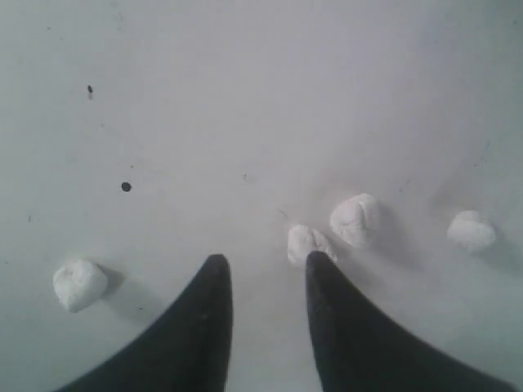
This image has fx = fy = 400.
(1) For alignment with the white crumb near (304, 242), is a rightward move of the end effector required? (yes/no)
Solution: yes
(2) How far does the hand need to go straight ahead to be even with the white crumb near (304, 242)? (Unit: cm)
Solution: Along the tool axis, the white crumb near (304, 242) sits beyond the tool tip by 6.1cm.
